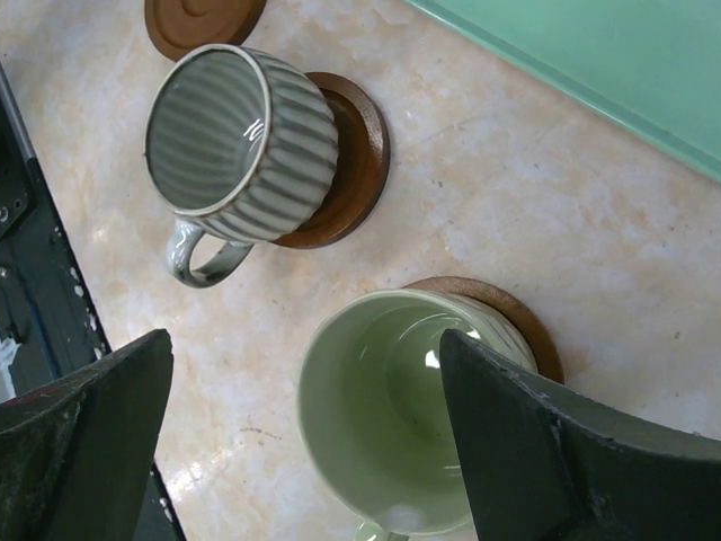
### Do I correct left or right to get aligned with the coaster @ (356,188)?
right

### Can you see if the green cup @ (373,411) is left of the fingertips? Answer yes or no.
No.

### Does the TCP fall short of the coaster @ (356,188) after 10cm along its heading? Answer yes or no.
Yes.

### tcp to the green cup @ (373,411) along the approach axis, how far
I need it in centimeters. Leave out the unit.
2.1

